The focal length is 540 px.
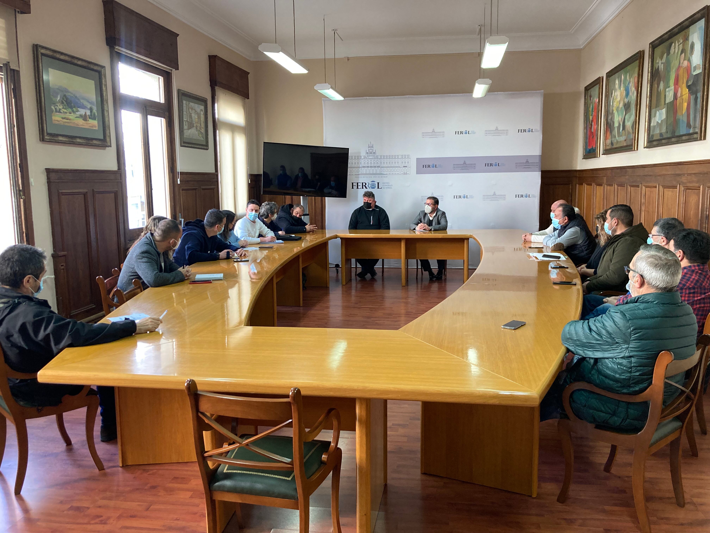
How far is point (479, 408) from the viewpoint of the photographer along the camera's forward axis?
250 cm

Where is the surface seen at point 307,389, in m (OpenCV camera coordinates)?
(-0.17, 0.44, 1.96)

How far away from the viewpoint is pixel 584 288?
175 inches

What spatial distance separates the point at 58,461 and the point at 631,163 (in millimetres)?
6223

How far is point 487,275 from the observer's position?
166 inches

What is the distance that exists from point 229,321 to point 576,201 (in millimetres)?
7243

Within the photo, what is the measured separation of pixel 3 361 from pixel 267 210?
467 cm

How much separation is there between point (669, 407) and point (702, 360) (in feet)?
0.94

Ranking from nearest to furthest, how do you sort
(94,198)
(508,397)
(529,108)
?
(508,397), (94,198), (529,108)

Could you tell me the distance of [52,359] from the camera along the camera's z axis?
2422 mm

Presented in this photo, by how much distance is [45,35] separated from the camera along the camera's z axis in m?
4.72

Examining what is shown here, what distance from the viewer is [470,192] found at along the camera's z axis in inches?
339

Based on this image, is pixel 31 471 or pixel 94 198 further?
pixel 94 198

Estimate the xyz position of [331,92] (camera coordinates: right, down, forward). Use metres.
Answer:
(-0.34, -2.49, 7.80)

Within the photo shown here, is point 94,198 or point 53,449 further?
point 94,198

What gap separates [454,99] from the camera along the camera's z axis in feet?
27.7

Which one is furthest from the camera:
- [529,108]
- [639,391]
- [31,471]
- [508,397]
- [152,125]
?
[529,108]

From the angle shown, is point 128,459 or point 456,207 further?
point 456,207

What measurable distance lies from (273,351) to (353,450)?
2.90 ft

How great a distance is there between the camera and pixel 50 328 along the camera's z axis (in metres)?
2.33

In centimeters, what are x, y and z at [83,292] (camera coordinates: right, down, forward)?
(-265, 25, 531)

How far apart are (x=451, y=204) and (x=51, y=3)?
5916mm

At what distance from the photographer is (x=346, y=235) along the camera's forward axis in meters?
7.14
